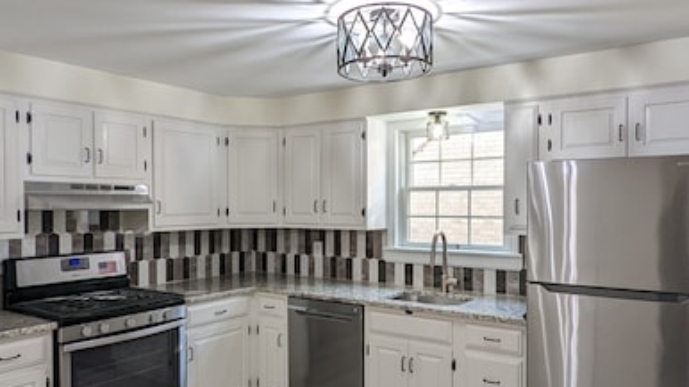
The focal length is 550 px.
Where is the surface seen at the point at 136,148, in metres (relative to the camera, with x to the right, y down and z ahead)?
(-1.37, -0.29, 3.60)

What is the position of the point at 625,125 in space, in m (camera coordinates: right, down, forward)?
(1.46, -0.35, 2.90)

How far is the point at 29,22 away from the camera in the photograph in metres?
2.48

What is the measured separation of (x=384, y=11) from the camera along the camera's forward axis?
7.10ft

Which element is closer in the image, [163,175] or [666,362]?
[666,362]

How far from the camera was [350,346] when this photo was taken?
3502mm

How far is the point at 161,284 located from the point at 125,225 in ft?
1.77

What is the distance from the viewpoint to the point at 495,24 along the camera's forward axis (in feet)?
8.18

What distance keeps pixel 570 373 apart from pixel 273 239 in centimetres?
269

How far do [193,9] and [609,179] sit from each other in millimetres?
1984

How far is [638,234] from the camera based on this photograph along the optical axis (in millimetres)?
2475

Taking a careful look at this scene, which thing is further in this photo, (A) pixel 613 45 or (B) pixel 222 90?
(B) pixel 222 90

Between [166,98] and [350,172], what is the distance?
1.37 m

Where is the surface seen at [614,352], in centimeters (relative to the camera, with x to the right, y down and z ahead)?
(123, 73, 250)

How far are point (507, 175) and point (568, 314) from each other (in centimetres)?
96

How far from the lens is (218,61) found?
10.3 feet

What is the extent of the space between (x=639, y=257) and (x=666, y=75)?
3.16ft

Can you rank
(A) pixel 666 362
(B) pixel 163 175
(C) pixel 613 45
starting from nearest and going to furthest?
(A) pixel 666 362 < (C) pixel 613 45 < (B) pixel 163 175

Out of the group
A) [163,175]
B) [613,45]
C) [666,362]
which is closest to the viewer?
[666,362]

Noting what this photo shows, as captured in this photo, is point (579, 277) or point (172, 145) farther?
point (172, 145)

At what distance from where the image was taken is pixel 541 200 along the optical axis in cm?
270

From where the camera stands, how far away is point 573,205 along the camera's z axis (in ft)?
8.56

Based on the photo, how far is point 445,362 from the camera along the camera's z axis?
3.12 m
